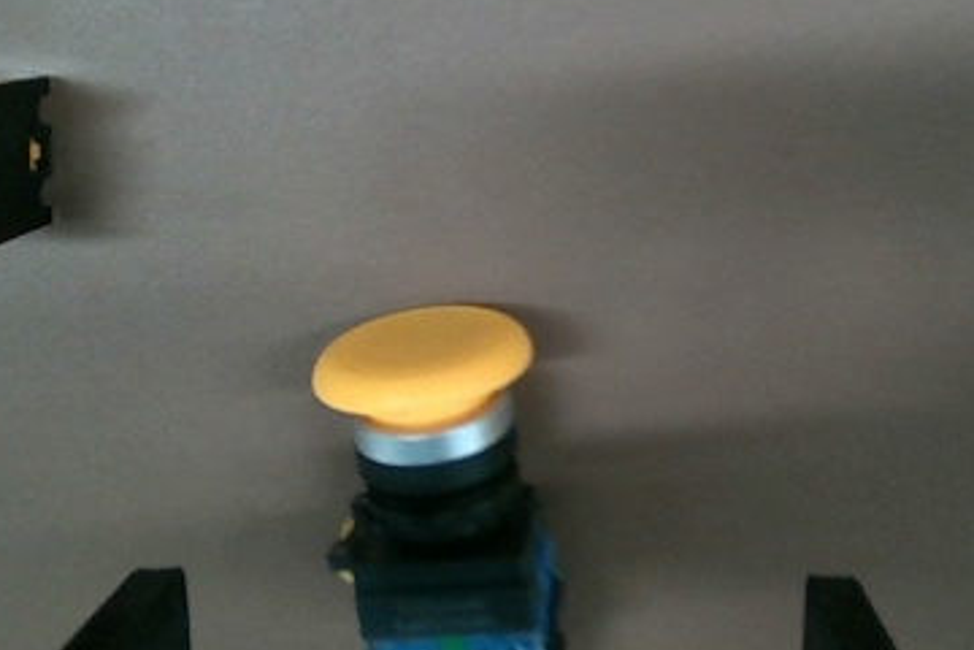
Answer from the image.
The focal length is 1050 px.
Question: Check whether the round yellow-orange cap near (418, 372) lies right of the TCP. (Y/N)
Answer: N.

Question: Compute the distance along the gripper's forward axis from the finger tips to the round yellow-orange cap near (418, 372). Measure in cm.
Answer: 1.9

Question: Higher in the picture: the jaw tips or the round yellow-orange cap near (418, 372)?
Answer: The round yellow-orange cap near (418, 372).

